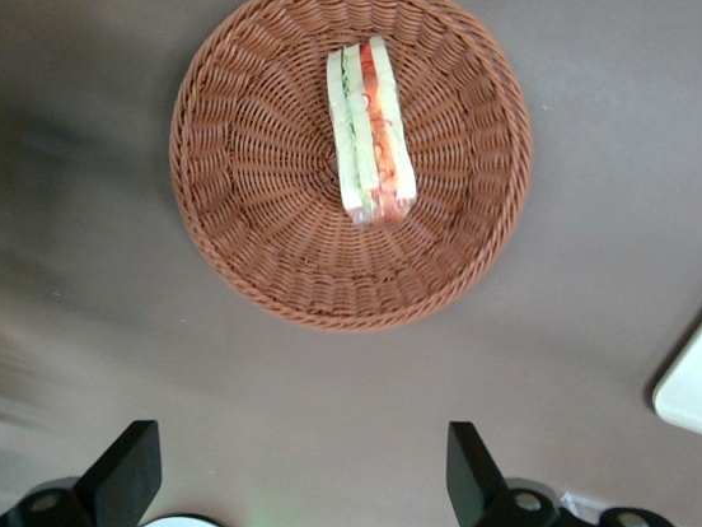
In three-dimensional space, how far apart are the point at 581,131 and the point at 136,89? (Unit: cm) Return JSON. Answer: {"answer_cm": 39.6}
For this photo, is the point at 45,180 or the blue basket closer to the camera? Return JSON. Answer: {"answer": null}
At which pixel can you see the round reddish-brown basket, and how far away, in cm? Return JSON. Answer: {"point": [252, 213], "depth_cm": 46.3}
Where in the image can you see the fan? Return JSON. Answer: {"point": null}
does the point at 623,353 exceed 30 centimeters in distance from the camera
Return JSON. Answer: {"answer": true}
